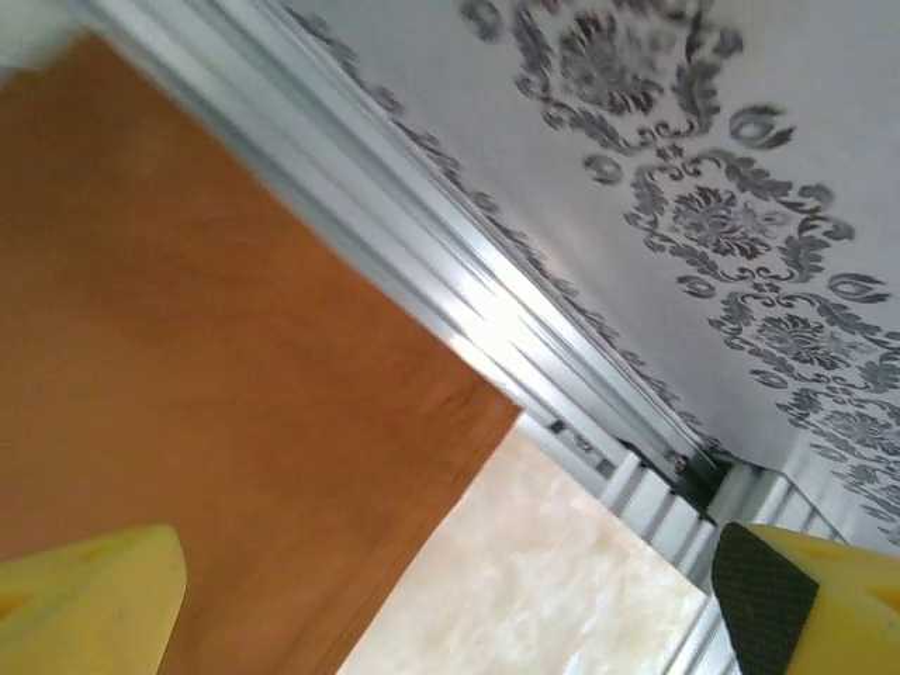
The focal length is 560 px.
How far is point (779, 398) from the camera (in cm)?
23.7
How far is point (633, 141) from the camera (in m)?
0.161
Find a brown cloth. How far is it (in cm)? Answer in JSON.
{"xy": [207, 378], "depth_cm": 17.6}
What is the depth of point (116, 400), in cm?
16.5
